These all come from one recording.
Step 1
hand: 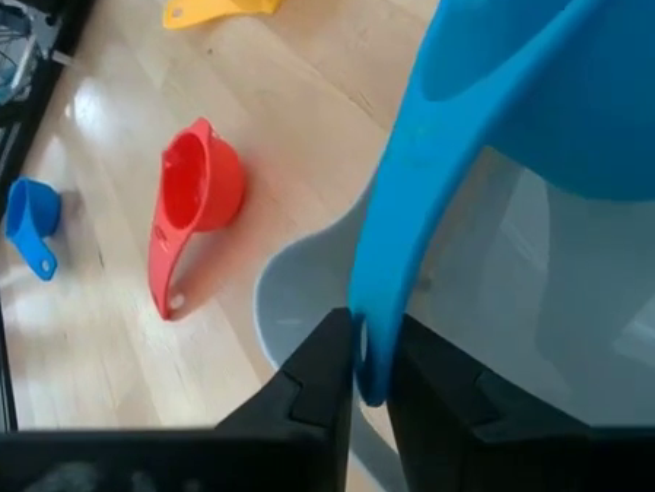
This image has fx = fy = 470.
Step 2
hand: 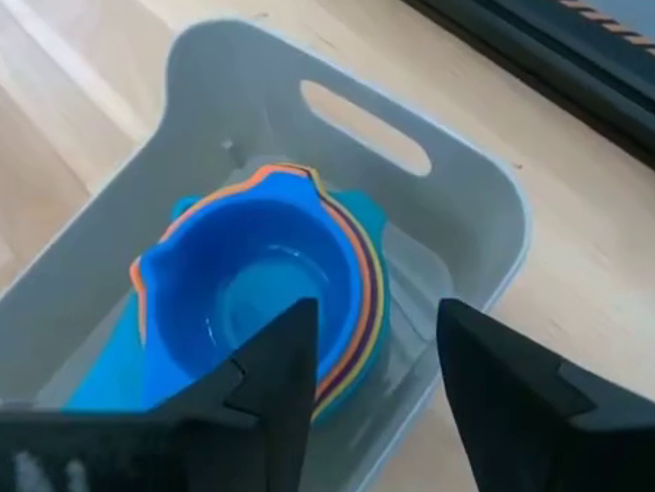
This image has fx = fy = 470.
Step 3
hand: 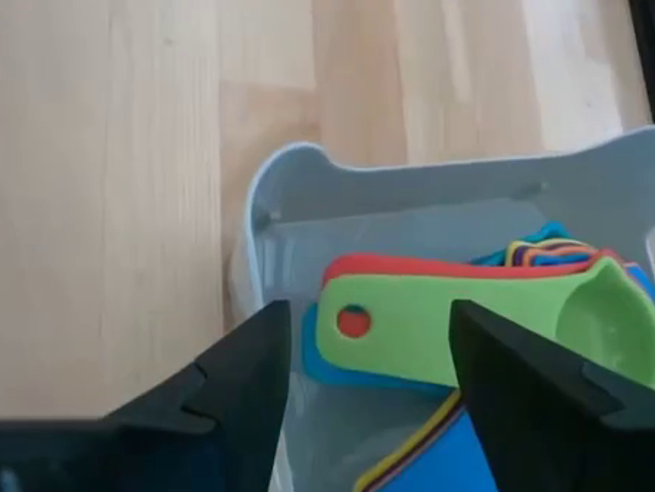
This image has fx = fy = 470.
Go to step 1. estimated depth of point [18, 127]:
58.5 cm
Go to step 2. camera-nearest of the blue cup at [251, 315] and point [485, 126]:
the blue cup at [251, 315]
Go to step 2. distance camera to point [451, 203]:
17.2 cm
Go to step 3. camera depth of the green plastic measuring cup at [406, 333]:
15.4 cm
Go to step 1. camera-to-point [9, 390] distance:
52.0 cm
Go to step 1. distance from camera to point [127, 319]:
36.1 cm
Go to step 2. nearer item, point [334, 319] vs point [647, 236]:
point [334, 319]
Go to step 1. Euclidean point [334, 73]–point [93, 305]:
29.4 cm
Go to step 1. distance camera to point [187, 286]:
31.3 cm
